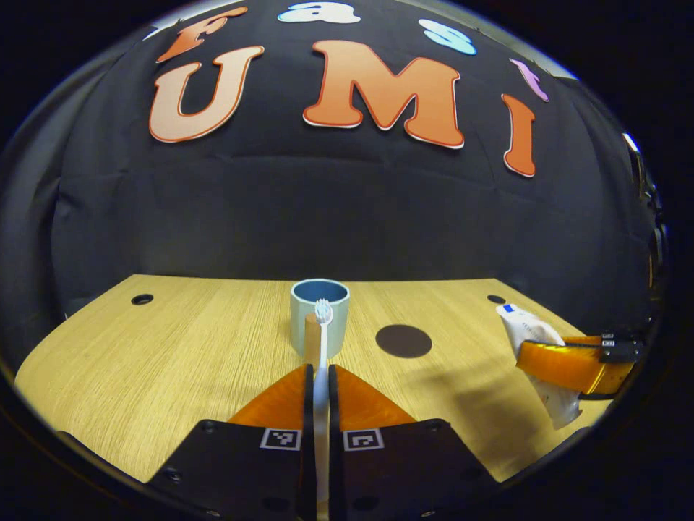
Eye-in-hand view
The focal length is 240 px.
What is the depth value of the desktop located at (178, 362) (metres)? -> 0.226 m from the camera.
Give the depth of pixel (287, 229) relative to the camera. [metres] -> 0.474 m from the camera.
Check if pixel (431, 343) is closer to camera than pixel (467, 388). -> no
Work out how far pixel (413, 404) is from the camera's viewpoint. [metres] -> Roughly 0.217 m.
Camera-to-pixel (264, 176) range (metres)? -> Pixel (264, 176) sits about 0.415 m away.
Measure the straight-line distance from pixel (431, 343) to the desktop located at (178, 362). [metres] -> That's roughly 0.386 m.
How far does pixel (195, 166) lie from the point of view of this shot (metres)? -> About 0.378 m.
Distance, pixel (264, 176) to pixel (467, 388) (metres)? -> The distance is about 0.541 m.
